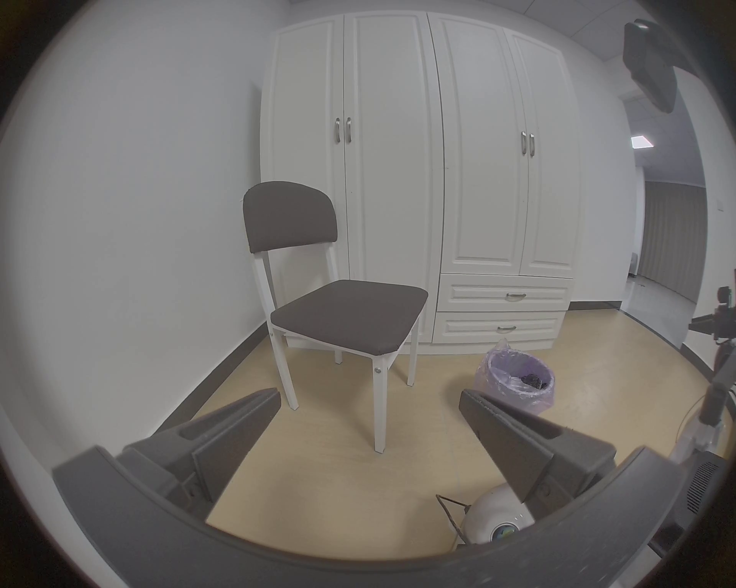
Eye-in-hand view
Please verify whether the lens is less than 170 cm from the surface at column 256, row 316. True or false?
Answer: True.
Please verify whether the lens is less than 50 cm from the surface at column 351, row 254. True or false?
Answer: False.
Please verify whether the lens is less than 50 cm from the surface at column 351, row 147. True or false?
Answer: False.
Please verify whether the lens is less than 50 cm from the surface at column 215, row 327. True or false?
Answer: False.
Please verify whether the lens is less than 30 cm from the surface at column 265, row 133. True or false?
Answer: False.
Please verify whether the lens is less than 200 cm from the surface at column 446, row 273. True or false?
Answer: True.
